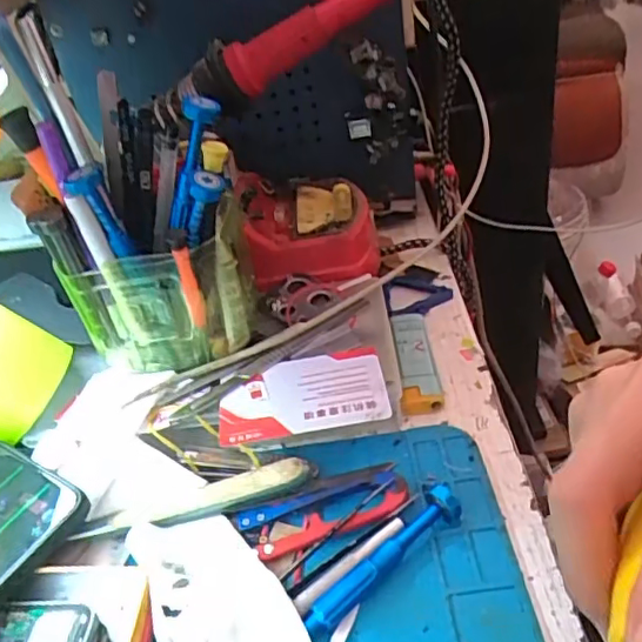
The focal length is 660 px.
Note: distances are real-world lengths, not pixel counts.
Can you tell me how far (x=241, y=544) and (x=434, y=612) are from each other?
8.8 centimetres

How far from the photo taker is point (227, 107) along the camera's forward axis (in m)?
0.39

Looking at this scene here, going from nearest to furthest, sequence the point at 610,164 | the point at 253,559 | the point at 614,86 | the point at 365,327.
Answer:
the point at 253,559
the point at 365,327
the point at 614,86
the point at 610,164

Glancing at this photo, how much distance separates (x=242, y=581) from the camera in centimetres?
27.4

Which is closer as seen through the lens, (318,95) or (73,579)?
(73,579)

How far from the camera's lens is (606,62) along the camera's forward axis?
187.2 cm

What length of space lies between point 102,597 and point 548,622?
18.1 cm

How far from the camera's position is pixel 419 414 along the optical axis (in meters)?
0.35

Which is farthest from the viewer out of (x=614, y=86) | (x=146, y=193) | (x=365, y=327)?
(x=614, y=86)

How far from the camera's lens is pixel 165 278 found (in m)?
0.32

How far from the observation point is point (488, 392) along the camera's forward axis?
0.36 m

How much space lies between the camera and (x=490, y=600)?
26.6 cm

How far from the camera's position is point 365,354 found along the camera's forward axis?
0.36 meters

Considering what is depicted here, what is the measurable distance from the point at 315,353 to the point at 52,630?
17.8 cm

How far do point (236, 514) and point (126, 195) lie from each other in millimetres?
160

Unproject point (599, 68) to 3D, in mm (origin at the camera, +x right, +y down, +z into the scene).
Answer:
(779, -706, 1843)

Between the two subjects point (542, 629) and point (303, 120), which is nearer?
point (542, 629)

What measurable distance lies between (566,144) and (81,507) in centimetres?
174.7

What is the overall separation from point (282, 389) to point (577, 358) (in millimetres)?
1203

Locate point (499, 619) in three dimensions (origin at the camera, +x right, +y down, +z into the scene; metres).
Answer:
(0.070, 0.117, 0.259)

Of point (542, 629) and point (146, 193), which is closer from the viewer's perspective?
point (542, 629)

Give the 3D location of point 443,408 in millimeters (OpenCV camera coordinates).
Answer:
(66, 47, 353)

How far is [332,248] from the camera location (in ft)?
1.33
